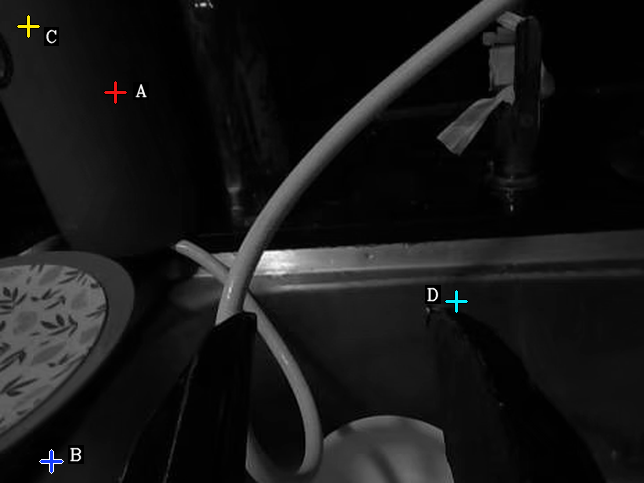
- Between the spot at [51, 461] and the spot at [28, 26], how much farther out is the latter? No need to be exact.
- 5 cm
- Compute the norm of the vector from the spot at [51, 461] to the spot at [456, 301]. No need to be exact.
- 26 cm
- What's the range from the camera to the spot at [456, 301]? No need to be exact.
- 37 cm
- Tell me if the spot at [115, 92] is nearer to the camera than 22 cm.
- no
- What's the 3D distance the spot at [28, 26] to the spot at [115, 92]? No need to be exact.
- 6 cm
